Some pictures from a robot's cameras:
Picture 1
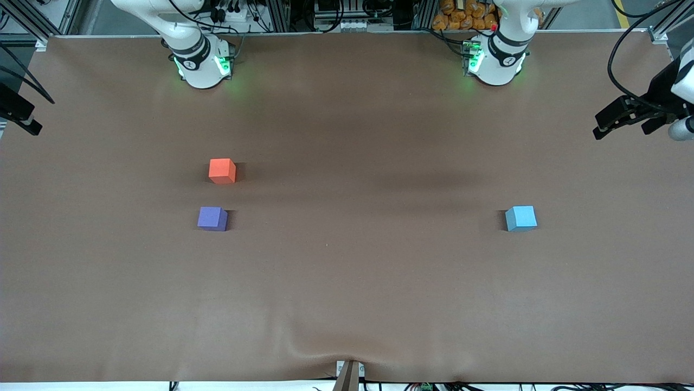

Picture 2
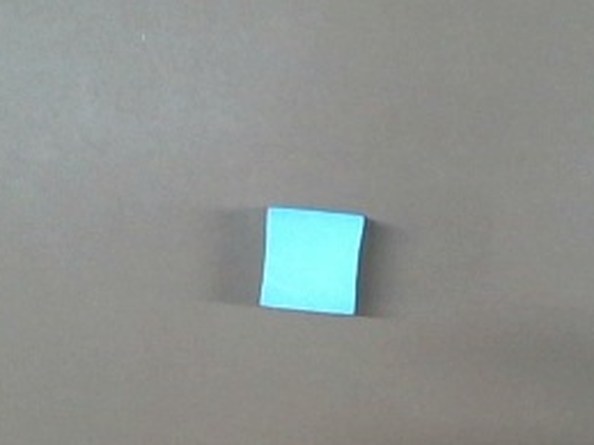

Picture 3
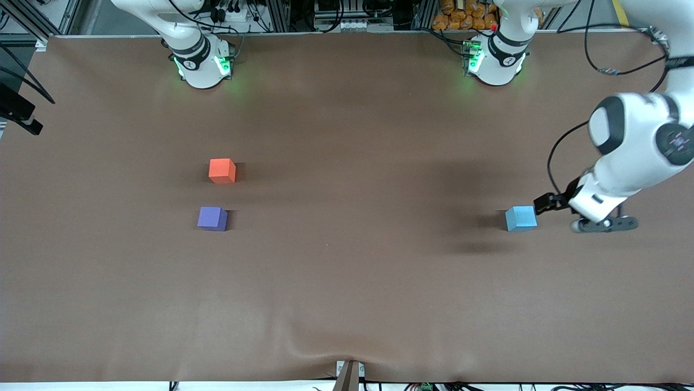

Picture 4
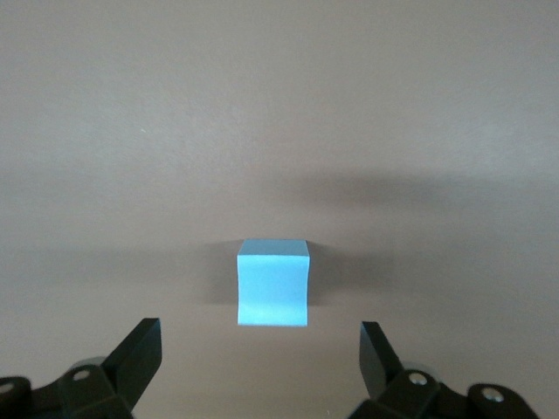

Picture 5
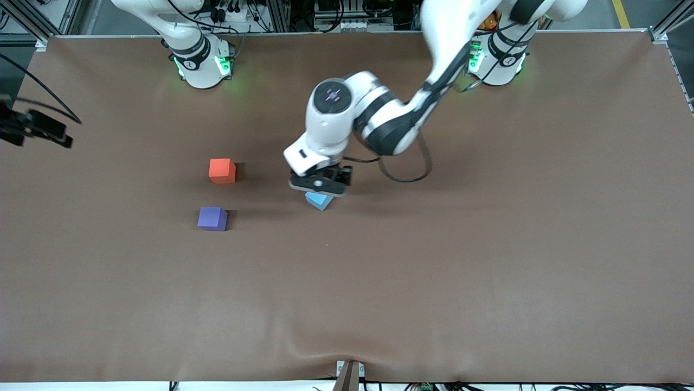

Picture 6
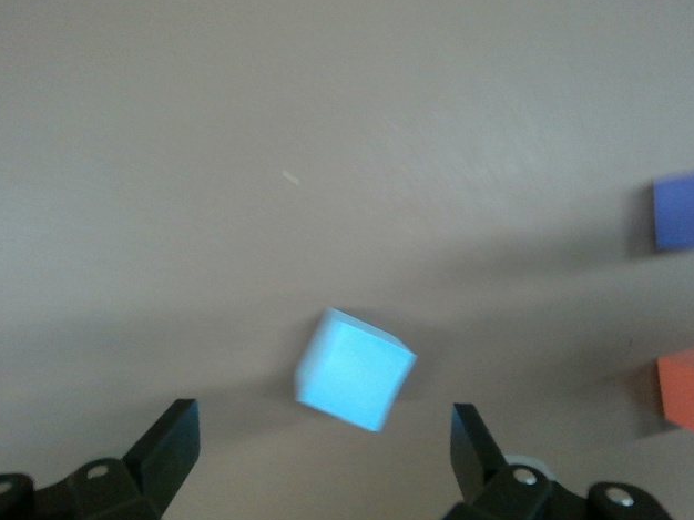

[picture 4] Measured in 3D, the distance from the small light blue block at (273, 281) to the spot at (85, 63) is 25.8 centimetres.
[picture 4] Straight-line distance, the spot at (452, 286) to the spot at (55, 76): 42.6 centimetres.
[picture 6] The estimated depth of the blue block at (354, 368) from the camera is 29.1 centimetres.
